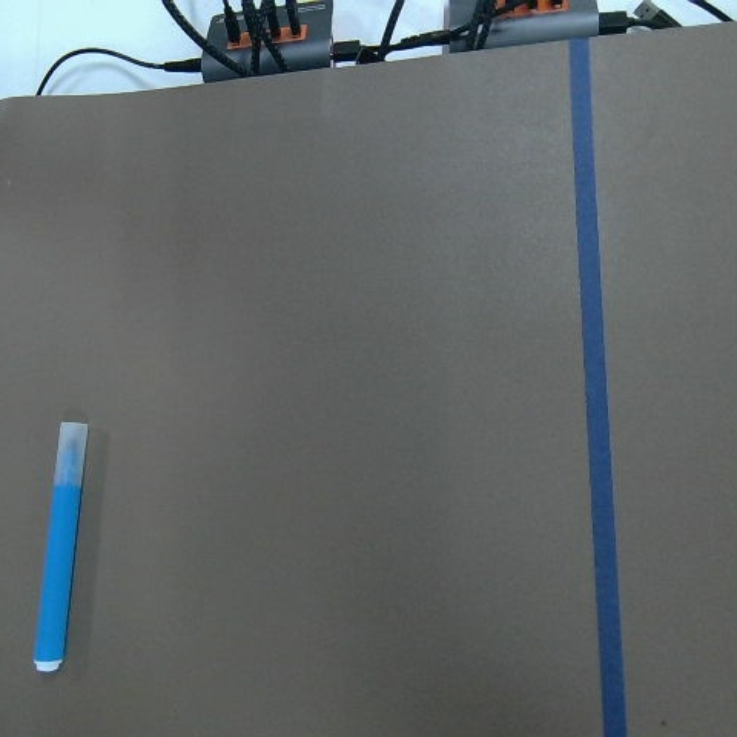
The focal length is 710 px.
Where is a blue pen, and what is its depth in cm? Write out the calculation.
Pixel: (65, 515)
Edge pixels: (47, 672), (74, 423)
Apparent size = sqrt((74 - 47)**2 + (672 - 423)**2) = 250 px
Physical size ~ 13.3 cm
Depth = focal length * physical size / apparent size = 710 * 13.3 / 250 = 37.8 cm
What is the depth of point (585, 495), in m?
0.344
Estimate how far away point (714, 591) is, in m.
0.326
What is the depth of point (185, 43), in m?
0.555
